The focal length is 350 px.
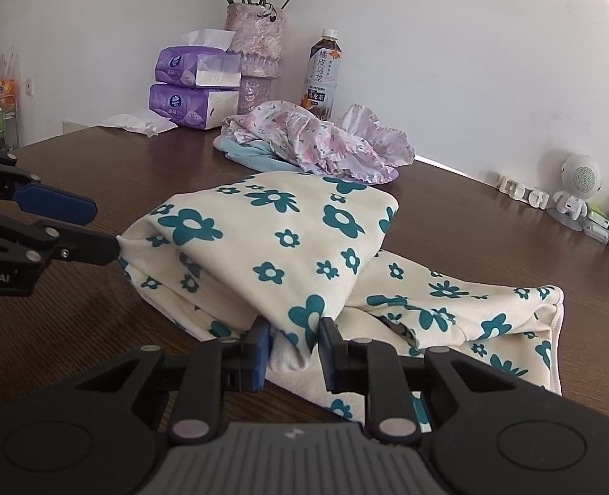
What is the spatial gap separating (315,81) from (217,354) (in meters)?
0.626

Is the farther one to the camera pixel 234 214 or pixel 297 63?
pixel 297 63

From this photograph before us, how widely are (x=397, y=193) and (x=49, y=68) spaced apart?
146.6 cm

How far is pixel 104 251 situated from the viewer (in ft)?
0.570

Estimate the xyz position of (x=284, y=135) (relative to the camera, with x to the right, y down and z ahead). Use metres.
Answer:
(-0.025, -0.146, 0.446)

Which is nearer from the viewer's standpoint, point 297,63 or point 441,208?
point 441,208

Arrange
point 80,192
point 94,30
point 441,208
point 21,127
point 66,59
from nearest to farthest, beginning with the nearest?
point 80,192 → point 441,208 → point 94,30 → point 66,59 → point 21,127

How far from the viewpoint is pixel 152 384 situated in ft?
0.245

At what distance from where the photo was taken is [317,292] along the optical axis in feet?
0.512

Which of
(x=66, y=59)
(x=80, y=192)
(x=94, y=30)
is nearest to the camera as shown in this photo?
(x=80, y=192)

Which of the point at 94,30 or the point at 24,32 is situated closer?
the point at 94,30

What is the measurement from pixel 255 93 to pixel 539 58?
561 mm

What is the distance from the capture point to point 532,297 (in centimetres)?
20.5

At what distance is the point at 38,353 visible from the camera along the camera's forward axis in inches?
5.70

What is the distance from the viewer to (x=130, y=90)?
0.906 metres

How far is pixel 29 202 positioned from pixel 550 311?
13.75 inches

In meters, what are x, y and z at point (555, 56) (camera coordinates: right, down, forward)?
(0.469, -0.348, 0.460)

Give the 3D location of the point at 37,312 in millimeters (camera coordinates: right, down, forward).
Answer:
(-162, 41, 168)

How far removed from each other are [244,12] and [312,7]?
0.474 feet

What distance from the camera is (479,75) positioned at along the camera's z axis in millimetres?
543

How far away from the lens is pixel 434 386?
0.078m

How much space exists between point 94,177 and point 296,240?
0.291 m

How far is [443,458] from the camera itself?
4.7cm
